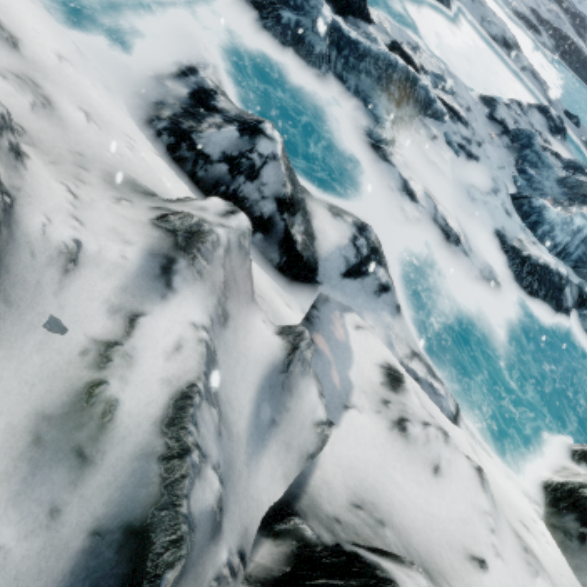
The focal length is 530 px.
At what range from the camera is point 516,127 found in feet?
35.5

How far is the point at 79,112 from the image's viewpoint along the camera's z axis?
3.71 m

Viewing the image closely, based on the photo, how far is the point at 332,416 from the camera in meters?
3.87

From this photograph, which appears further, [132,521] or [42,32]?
[42,32]

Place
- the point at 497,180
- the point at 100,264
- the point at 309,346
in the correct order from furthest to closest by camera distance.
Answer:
the point at 497,180 → the point at 309,346 → the point at 100,264

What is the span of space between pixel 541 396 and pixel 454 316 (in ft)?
5.96

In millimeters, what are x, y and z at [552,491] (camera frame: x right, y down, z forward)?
(2622, 1934, 5604)

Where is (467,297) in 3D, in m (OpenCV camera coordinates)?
(2.28, 0.03, 6.90)

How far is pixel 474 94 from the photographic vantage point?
1135 cm

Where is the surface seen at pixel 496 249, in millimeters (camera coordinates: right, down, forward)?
(3099, -691, 7926)

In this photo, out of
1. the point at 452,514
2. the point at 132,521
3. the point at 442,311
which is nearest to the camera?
the point at 132,521

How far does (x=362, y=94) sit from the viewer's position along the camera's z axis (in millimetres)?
7321

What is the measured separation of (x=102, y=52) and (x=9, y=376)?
138 inches

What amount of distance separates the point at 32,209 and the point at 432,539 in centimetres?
299

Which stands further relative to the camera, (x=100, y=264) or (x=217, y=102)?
(x=217, y=102)

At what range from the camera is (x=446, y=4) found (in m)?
13.8

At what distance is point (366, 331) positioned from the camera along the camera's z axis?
4.86 m

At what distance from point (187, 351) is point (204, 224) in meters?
0.72

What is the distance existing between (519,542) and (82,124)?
4450mm

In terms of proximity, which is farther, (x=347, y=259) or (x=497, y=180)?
(x=497, y=180)

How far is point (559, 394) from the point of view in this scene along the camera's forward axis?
25.0ft

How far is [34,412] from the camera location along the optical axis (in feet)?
7.48

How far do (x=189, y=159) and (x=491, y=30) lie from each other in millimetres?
15472
